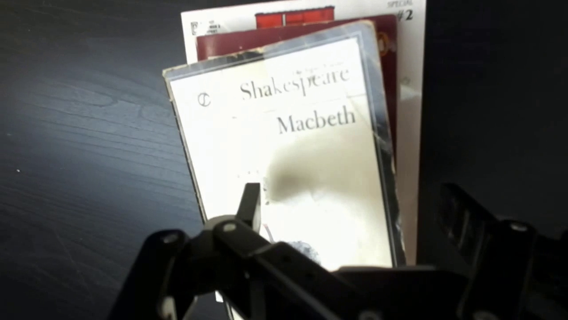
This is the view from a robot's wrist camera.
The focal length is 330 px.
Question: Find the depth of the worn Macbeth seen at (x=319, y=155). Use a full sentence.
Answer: The worn Macbeth seen at (x=319, y=155) sits 15.9 centimetres from the camera.

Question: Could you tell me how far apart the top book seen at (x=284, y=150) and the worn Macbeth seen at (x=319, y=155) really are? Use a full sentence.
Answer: The worn Macbeth seen at (x=319, y=155) lies at a distance from the top book seen at (x=284, y=150) of about 1.8 centimetres.

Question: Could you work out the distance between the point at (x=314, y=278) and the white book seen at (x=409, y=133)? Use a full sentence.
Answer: As the crow flies, the point at (x=314, y=278) to the white book seen at (x=409, y=133) is 12.4 centimetres.

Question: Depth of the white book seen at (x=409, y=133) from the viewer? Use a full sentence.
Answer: In this image, the depth of the white book seen at (x=409, y=133) is roughly 18.1 centimetres.

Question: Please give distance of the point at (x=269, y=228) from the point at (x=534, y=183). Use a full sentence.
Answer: The segment joining the point at (x=269, y=228) and the point at (x=534, y=183) has a length of 14.9 centimetres.

